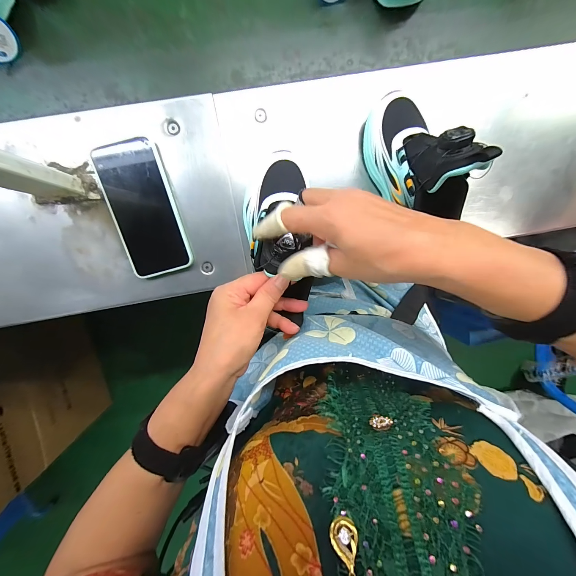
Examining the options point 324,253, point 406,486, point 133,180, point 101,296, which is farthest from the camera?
point 101,296

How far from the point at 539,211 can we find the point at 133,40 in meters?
0.59

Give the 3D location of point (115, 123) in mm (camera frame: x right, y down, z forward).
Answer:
(-208, -199, 313)

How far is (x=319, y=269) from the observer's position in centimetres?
21.3

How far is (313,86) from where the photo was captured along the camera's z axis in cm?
33.3

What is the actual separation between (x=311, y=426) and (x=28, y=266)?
16.19 inches

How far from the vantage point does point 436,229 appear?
16.9 cm

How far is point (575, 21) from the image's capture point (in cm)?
33.9

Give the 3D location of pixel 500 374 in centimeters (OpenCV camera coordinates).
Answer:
(93.7, 38.2, 113.8)

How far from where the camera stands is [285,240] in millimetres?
251

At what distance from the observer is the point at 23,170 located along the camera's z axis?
23.7 cm

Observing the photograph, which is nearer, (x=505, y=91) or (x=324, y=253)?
(x=324, y=253)

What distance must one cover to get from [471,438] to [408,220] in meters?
0.13

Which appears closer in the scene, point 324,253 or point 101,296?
point 324,253

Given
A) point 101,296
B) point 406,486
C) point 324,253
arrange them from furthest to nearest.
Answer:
point 101,296, point 324,253, point 406,486

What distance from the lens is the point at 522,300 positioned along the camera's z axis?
0.524 feet

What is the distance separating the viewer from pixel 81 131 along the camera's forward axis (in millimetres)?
310

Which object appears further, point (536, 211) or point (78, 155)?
point (536, 211)

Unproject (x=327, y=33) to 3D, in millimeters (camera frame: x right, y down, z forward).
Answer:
(50, -325, 330)

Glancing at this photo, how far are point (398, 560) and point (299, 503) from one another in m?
0.04

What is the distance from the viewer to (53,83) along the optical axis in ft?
1.04

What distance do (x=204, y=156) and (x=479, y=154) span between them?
0.29 metres
